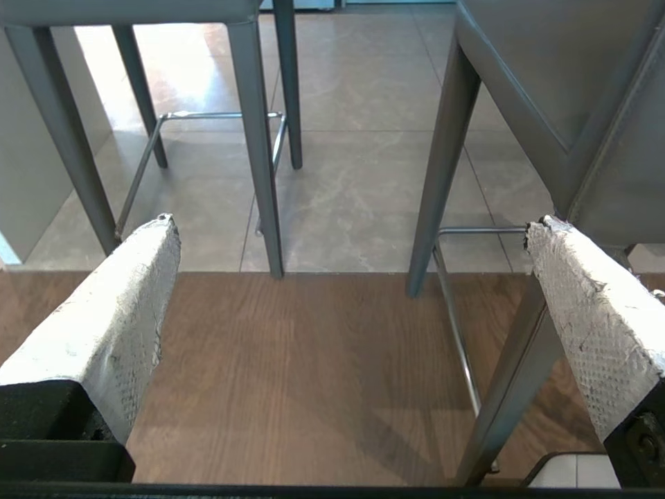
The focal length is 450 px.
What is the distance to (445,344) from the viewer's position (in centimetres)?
86.9

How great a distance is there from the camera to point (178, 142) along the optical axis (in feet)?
4.477

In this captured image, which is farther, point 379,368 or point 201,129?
point 201,129

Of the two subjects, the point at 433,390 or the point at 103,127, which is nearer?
the point at 433,390

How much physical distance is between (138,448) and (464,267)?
28.88 inches

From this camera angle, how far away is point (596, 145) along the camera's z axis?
0.272 meters

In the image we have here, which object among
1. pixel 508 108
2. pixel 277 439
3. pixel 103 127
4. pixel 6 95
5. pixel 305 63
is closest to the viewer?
pixel 508 108

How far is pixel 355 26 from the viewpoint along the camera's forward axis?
2.040 meters

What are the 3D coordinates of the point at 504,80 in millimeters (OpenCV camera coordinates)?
(158, -156, 421)

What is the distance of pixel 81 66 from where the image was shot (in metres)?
1.245

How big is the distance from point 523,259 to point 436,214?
14.43 inches

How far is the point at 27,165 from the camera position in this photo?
1015 mm

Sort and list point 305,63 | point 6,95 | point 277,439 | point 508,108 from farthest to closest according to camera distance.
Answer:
point 305,63 → point 6,95 → point 277,439 → point 508,108

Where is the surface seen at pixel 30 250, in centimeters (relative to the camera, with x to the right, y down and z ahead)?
(-70.8, 0.2, 102.3)

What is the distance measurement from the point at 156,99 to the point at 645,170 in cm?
160.1

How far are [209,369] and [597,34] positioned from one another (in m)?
0.753

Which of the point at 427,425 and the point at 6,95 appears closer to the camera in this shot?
the point at 427,425

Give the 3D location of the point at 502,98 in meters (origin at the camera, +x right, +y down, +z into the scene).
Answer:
(0.162, -0.144, 0.435)

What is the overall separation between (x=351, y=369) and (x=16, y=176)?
2.793 ft

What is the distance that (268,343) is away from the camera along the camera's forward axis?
863mm

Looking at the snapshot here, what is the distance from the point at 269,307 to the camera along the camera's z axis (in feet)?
3.034

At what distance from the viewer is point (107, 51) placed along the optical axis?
72.06 inches

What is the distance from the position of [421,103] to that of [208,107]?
725mm
